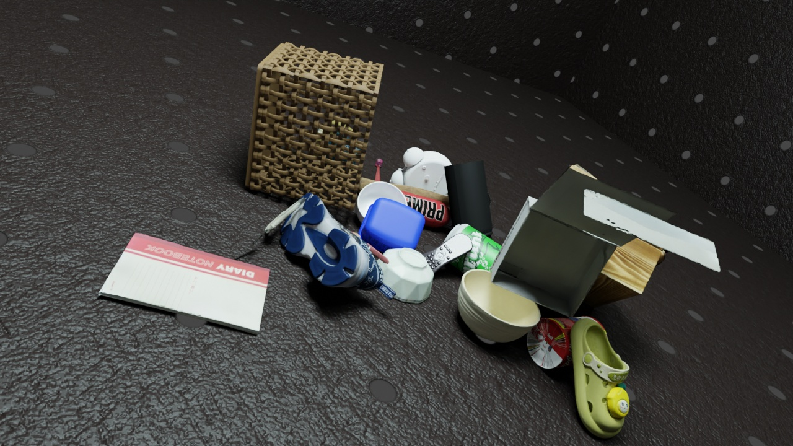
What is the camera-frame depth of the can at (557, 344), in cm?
100.9
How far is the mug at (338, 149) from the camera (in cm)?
132.4
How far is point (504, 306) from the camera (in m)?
0.967
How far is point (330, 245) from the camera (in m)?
0.931
